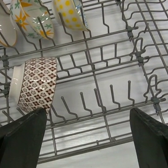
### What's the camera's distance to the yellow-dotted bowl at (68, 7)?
Looks like 34.2 centimeters.

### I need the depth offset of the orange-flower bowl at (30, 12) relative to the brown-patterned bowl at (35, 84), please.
Just about 16.5 centimeters.

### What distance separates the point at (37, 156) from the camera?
The point at (37, 156) sits about 12.8 centimeters away.

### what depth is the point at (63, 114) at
The depth is 37.8 centimeters.

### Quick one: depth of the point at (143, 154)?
The camera is 10.6 centimeters from the point at (143, 154).

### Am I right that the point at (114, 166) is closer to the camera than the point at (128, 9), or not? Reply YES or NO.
YES

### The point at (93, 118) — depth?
It's about 35.4 centimeters away.

